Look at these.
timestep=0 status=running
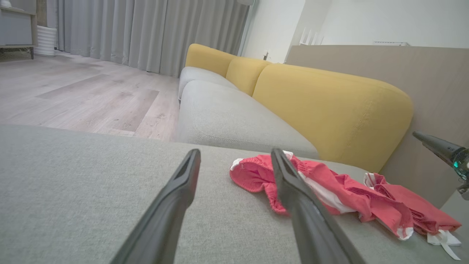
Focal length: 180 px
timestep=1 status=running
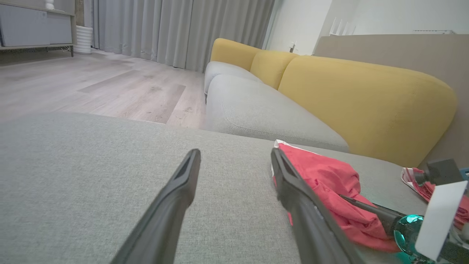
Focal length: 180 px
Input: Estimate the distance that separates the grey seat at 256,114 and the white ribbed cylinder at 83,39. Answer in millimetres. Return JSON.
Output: {"result_mm": 2985}
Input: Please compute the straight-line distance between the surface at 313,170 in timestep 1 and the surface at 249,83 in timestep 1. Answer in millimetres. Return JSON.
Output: {"result_mm": 1068}
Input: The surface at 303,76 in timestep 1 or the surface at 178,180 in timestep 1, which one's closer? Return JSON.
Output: {"result": "surface at 178,180 in timestep 1"}
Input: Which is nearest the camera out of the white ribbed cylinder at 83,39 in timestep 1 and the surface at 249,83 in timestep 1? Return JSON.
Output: {"result": "surface at 249,83 in timestep 1"}
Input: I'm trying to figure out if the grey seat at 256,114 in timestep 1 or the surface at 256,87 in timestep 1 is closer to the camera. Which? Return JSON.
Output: {"result": "grey seat at 256,114 in timestep 1"}
